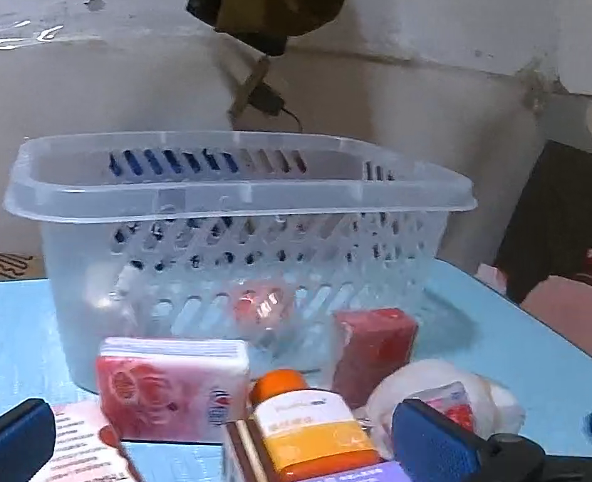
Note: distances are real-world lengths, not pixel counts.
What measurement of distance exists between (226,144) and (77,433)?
27.9cm

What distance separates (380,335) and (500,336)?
19.7cm

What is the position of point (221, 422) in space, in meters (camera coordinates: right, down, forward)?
(-0.035, 0.090, 0.250)

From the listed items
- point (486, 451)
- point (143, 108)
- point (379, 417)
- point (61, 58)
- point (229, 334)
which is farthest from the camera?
point (143, 108)

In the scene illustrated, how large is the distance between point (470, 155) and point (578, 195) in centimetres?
30.1

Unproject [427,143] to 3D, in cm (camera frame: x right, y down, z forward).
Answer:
(32.7, -24.0, 126.9)

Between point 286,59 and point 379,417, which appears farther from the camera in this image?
point 286,59

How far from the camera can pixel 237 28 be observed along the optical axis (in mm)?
848

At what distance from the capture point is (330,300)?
0.318m

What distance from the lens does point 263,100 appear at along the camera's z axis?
3.518ft

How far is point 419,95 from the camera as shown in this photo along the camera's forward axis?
1.223m

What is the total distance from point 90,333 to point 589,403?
1.126 ft

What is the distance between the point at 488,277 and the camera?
4.307ft

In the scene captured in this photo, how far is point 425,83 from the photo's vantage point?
3.992 ft

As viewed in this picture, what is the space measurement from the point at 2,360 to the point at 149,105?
814 millimetres

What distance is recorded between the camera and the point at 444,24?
1.185 meters

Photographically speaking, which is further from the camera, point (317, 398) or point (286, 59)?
point (286, 59)

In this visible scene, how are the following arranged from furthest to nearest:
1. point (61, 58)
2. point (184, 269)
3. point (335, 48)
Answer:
1. point (335, 48)
2. point (61, 58)
3. point (184, 269)

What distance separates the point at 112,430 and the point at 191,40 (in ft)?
3.091

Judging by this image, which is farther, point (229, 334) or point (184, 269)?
point (229, 334)

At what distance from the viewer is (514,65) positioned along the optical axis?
1281 mm

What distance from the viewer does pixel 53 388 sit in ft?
0.926

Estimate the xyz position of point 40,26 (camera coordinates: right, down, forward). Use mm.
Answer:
(-483, -433, 896)
